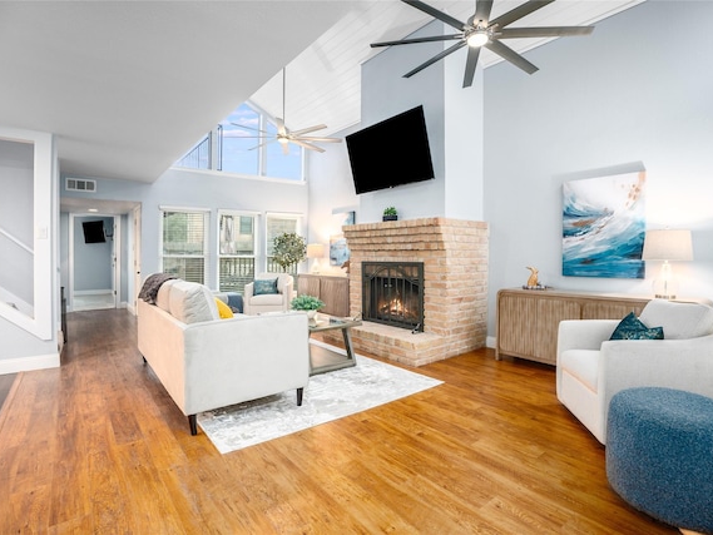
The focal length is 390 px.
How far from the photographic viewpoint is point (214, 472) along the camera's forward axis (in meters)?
2.07

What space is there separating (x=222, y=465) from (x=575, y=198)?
4007mm

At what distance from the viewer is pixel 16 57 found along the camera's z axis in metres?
2.61

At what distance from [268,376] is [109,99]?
8.88 feet

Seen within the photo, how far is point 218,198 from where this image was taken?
793cm

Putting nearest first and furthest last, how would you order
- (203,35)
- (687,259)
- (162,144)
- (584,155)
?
(203,35), (687,259), (584,155), (162,144)

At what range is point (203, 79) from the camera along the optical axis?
2.98 m

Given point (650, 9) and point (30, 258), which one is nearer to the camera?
point (650, 9)

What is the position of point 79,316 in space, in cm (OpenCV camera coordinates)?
(-515, 91, 735)

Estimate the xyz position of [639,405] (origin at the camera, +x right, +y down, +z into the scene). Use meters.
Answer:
(1.31, 0.64, 1.75)

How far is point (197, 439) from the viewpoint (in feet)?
8.08

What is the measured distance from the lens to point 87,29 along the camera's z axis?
7.55 feet

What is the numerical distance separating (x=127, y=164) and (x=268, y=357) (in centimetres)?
458

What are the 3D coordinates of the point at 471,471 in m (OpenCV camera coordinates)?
(0.62, 1.09, 2.05)

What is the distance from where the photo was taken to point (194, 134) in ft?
14.0

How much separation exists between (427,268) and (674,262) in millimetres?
2303

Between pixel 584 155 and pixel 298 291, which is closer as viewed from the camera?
pixel 584 155

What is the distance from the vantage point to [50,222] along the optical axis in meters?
4.16

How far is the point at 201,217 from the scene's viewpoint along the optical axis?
787 cm

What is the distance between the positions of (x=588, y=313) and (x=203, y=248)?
6.87 meters

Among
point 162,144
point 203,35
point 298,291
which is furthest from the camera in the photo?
point 298,291

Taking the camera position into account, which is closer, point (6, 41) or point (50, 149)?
point (6, 41)

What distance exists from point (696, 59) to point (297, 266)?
7142 mm
